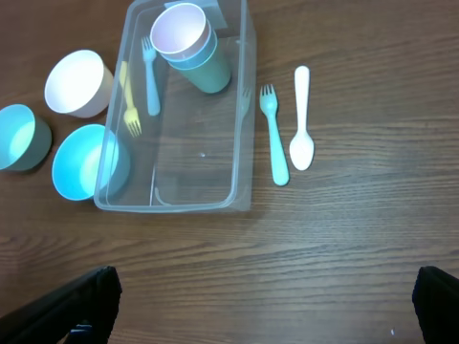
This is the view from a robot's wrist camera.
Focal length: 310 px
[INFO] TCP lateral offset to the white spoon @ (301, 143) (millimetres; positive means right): +52
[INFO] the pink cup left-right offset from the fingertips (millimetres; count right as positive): -106
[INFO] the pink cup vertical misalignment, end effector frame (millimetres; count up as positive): +75
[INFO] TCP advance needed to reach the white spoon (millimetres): 332
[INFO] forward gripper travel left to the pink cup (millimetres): 364
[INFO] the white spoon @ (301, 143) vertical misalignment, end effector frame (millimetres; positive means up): -72
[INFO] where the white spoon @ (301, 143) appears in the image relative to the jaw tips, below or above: above
